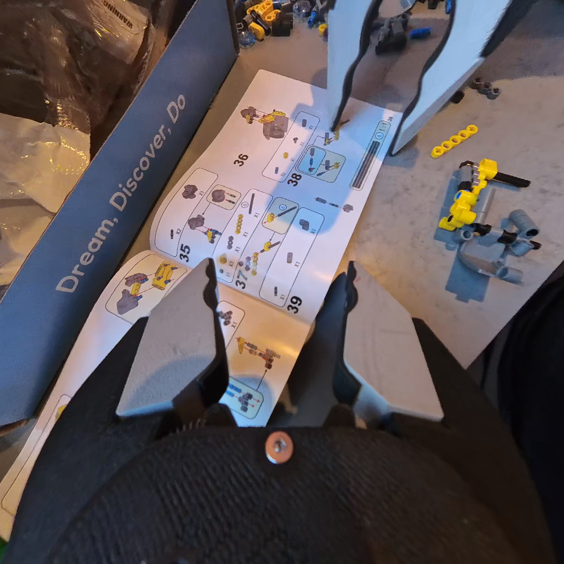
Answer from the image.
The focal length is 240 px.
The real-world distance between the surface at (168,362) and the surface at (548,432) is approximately 0.284 meters.
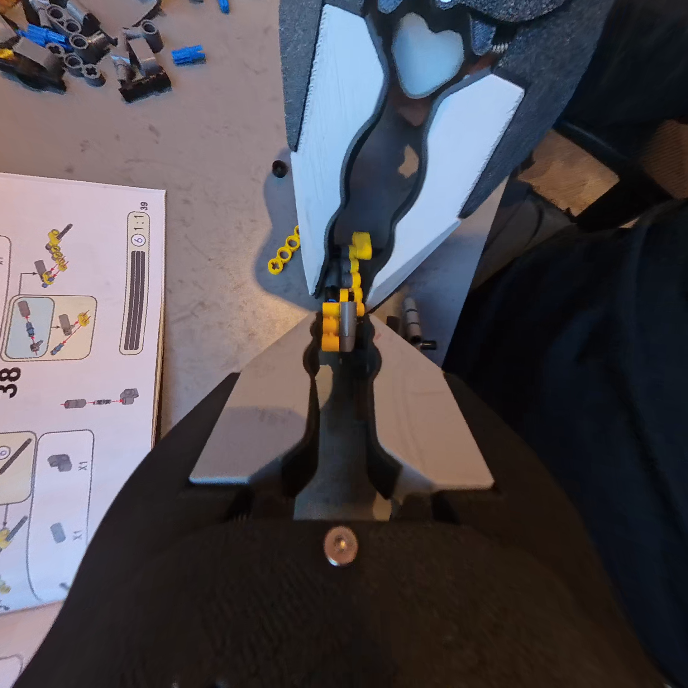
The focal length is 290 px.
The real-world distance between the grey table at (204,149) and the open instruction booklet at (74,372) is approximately 0.124 meters.
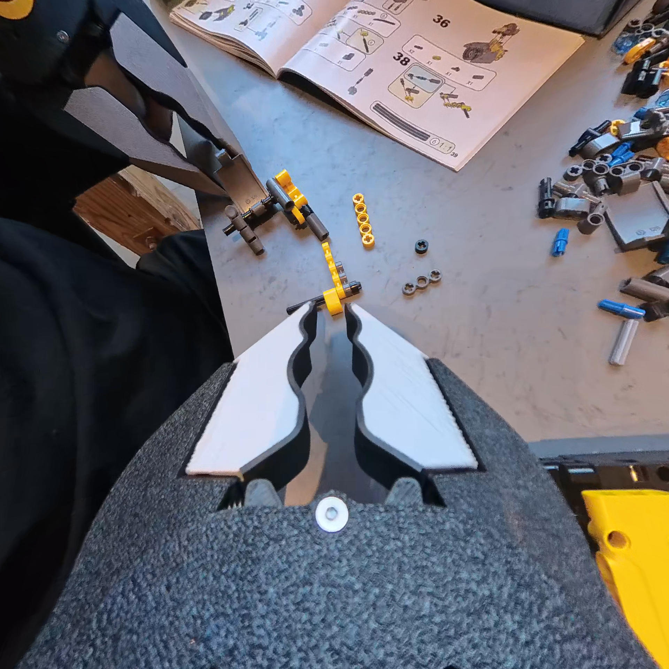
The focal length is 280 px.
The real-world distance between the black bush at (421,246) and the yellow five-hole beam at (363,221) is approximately 0.041 meters.
